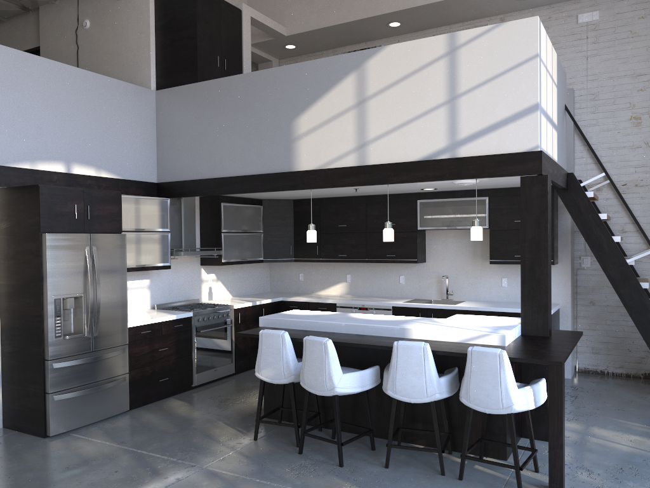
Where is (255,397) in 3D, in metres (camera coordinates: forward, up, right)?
(6.06, -1.56, -0.75)

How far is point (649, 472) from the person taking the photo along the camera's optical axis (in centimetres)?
402

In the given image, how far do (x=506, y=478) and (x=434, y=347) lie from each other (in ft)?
3.32

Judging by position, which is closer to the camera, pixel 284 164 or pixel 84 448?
pixel 84 448

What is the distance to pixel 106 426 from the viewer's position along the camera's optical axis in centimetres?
517

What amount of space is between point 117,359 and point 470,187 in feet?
14.1

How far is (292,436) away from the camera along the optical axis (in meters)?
4.84

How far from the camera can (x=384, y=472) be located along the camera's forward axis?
4.07 meters

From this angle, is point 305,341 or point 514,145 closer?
point 305,341

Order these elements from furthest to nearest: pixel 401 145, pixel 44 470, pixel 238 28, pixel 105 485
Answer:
pixel 238 28 → pixel 401 145 → pixel 44 470 → pixel 105 485

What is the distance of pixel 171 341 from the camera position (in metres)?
6.08

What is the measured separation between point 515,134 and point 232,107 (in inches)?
120

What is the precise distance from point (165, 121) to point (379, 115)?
2781 millimetres

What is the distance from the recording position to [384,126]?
5.30 meters

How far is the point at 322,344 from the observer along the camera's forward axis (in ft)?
13.9

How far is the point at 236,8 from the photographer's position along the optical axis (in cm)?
709

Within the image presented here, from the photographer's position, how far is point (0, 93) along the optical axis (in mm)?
5127

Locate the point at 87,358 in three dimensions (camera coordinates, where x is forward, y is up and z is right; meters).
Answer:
(5.08, -0.96, -2.14)

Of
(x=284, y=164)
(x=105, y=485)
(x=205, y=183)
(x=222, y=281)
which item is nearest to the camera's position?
(x=105, y=485)

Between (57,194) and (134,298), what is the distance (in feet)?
6.13

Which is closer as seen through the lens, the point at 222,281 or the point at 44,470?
the point at 44,470

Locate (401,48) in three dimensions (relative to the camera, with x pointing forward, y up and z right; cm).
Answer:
(519, 188, 71)

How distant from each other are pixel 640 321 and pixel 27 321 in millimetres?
5954
